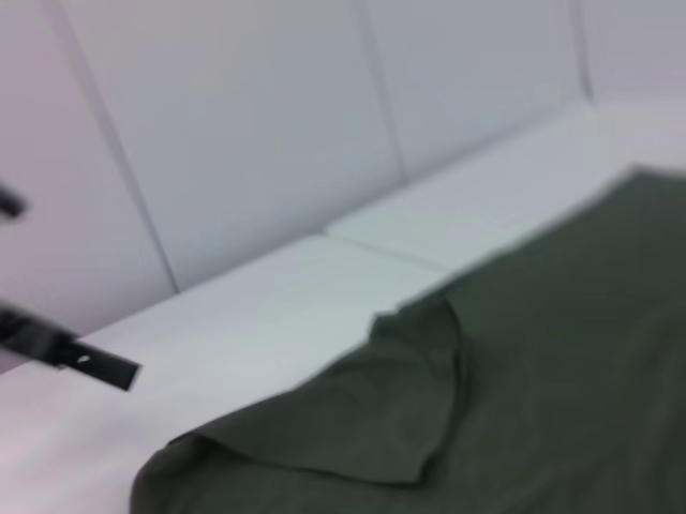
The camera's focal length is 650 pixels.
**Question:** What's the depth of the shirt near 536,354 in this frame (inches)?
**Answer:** 19.9

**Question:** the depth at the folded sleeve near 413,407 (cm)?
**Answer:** 47.6

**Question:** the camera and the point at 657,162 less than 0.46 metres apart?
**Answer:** no

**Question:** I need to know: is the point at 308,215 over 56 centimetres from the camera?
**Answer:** yes

